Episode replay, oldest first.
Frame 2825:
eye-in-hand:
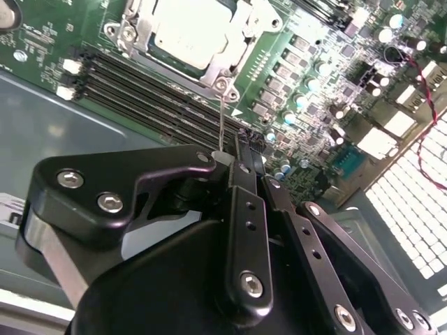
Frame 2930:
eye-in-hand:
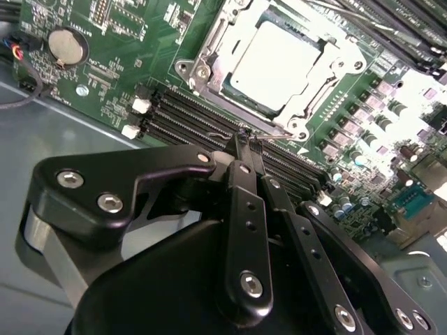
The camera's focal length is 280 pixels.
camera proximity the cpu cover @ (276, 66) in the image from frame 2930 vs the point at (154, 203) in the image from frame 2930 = the point at (154, 203) in the image from frame 2930
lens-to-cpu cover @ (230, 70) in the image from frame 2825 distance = 19.5 centimetres
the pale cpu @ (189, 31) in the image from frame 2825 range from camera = 17.7 centimetres
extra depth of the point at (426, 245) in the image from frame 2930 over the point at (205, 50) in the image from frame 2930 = 3.8 centimetres
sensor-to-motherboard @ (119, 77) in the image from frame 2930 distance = 17.9 centimetres
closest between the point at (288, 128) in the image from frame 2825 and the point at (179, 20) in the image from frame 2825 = the point at (179, 20) in the image from frame 2825
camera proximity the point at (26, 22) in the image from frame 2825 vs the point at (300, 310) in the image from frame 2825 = the point at (300, 310) in the image from frame 2825
